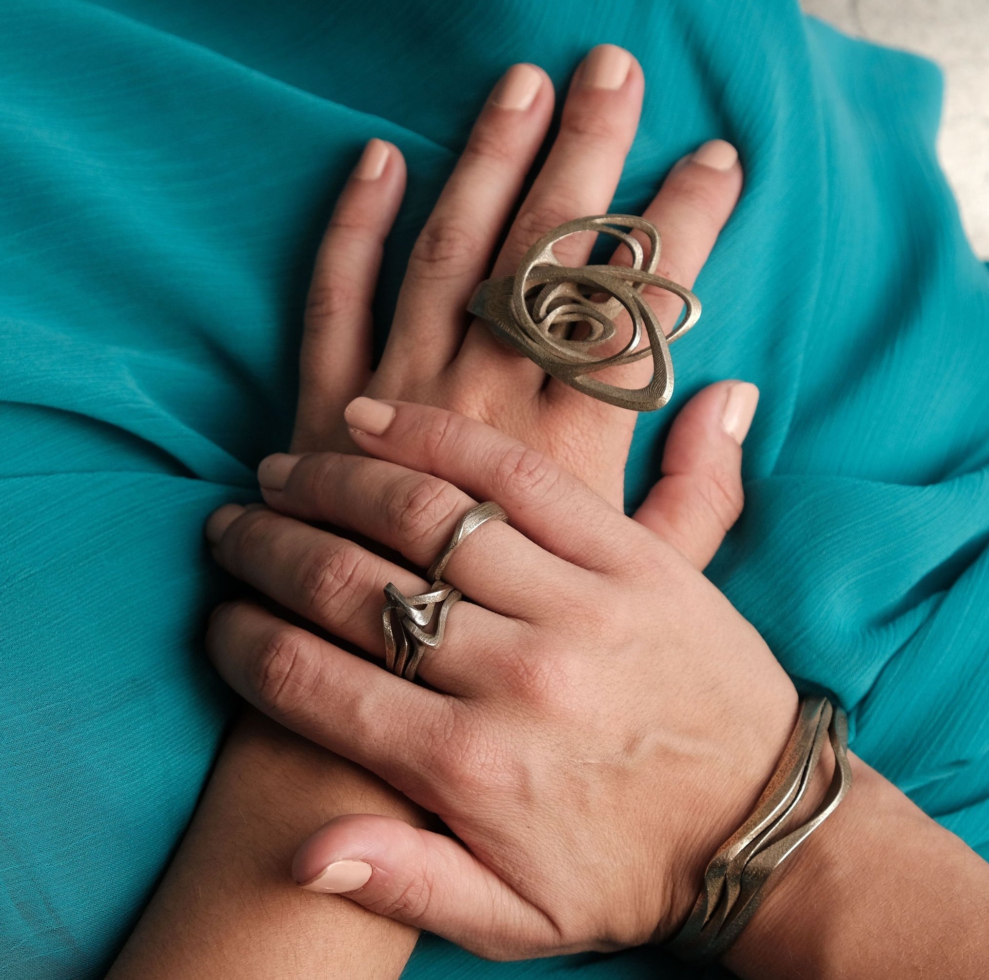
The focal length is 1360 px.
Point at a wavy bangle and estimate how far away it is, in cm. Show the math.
Position in the image: (763, 837)
Endpoints: (690, 958), (840, 709)
Size in pixels = √((840 − 690)² + (958 − 709)²) = 291 px
Actual size ≈ 6.1 cm
Distance = focal length × actual size / size in pixels = 1360 × 6.1 / 291 = 28.5 cm
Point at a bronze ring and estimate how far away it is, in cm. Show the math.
Position in the image: (570, 302)
Endpoints: (484, 280), (670, 341)
Size in pixels = √((670 − 484)² + (341 − 280)²) = 196 px
Actual size ≈ 4.3 cm
Distance = focal length × actual size / size in pixels = 1360 × 4.3 / 196 = 29.8 cm
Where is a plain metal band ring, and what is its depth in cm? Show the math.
Position in the image: (463, 533)
Endpoints: (426, 577), (493, 501)
Size in pixels = √((493 − 426)² + (577 − 501)²) = 101 px
Actual size ≈ 2.1 cm
Distance = focal length × actual size / size in pixels = 1360 × 2.1 / 101 = 28.3 cm
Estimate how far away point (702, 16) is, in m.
0.319
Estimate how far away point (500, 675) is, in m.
0.281
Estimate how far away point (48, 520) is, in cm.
30.4
